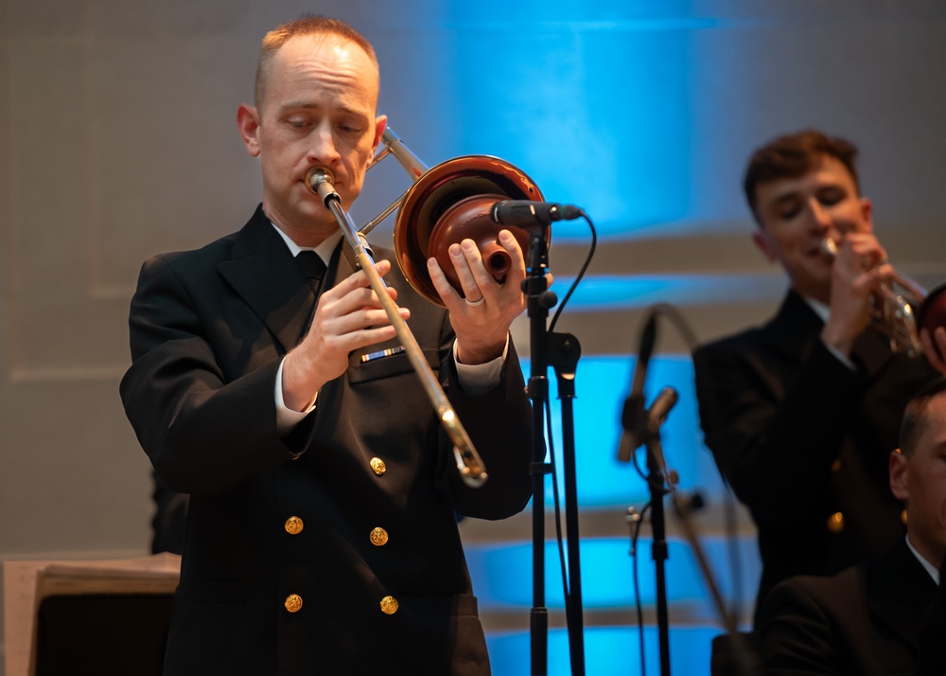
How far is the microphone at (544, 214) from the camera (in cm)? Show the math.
Opposite edges: (491, 214), (585, 214)
Physical span across the line of sight ≈ 11.2 cm
Span in pixels = 585 − 491 = 94 px
Focal length ≈ 5230 px
Depth = focal length × physical span / span in pixels = 5230 × 11.2 / 94 = 623.1 cm
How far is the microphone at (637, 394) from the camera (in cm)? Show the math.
Opposite edges: (647, 315), (629, 460)
Physical span across the line of sight ≈ 17.9 cm
Span in pixels = √((647 − 629)² + (460 − 315)²) = 146 px
Depth = focal length × physical span / span in pixels = 5230 × 17.9 / 146 = 641.2 cm
